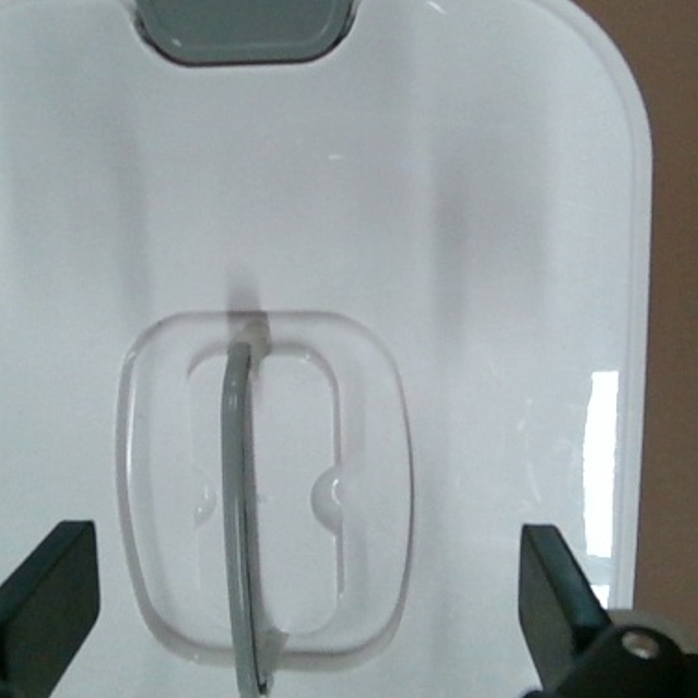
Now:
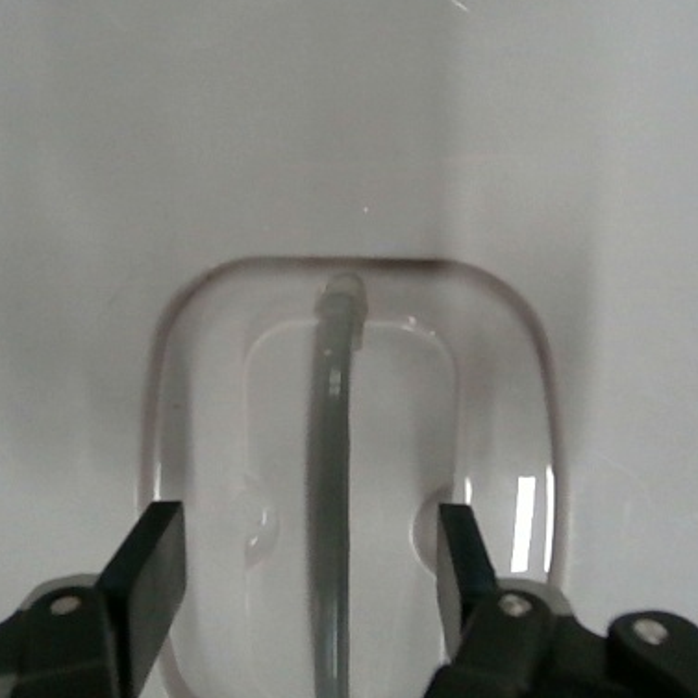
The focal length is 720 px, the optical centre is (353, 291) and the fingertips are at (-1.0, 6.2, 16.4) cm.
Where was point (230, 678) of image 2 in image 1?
[188, 607]
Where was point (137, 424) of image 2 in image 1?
[112, 431]
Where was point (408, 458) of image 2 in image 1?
[304, 449]
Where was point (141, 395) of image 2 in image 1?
[114, 410]
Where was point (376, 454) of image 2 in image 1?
[281, 447]
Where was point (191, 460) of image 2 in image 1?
[152, 454]
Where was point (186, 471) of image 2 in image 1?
[149, 462]
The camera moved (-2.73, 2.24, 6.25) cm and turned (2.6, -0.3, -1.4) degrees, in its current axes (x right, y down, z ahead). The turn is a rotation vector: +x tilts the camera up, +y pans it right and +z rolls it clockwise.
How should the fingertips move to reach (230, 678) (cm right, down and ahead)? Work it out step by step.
Same point in image 1: (188, 607)
Lens distortion: small
Without the rotation = (188, 607) rotated by (-2.6, 0.3, 1.4) degrees = (180, 642)
Disparity in x = 180 − 230 = -50 px
Pixels from centre = 180 − 353 = -173 px
Depth = (focal length × move right − pixels from centre × move ahead) / disparity = (720 × (-2.73) − (-173) × 6.25) / (-50) = (-1965.6 − (-1081.25)) / (-50) = -884.35 / (-50) = 17.7 cm
Right of the camera = (x − centre x) × depth / focal length = (230 − 353) × 17.7 / 720 = -3.0 cm
Down from the camera = (y − centre y) × depth / focal length = (678 − 291) × 17.7 / 720 = 9.5 cm
From the fingertips = (right, down, depth) − fingertips = (-3.0, 9.5, 17.7) − (-1.0, 6.2, 16.4) = (-2.0, 3.3, 1.3) cm
If I closed now, would that point be between the fingertips? no
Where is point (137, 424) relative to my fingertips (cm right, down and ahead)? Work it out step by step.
Same point in image 1: (112, 431)
Lens distortion: small
Without the rotation = (112, 431) rotated by (-2.6, 0.3, 1.4) degrees = (110, 459)
Disparity in y = 459 − 424 = 35 px
Pixels from centre = 459 − 291 = 168 px
Depth = (focal length × move down − pixels from centre × move ahead) / disparity = (720 × 2.24 − 168 × 6.25) / 35 = (1612.8 − 1050) / 35 = 562.8 / 35 = 16.1 cm
Right of the camera = (x − centre x) × depth / focal length = (137 − 353) × 16.1 / 720 = -4.8 cm
Down from the camera = (y − centre y) × depth / focal length = (424 − 291) × 16.1 / 720 = 3.0 cm
From the fingertips = (right, down, depth) − fingertips = (-4.8, 3.0, 16.1) − (-1.0, 6.2, 16.4) = (-3.8, -3.2, -0.3) cm
If I closed now, would that point be between the fingertips? no
